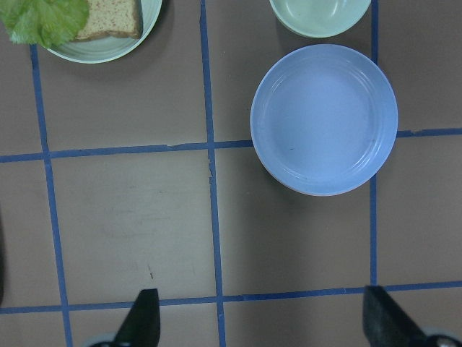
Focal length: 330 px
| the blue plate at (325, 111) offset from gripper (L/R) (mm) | right by 118 |
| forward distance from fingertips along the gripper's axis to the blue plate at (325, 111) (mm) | 340 |
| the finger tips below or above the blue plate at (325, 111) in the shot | below |
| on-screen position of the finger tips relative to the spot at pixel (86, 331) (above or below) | above |
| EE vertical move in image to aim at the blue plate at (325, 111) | up |
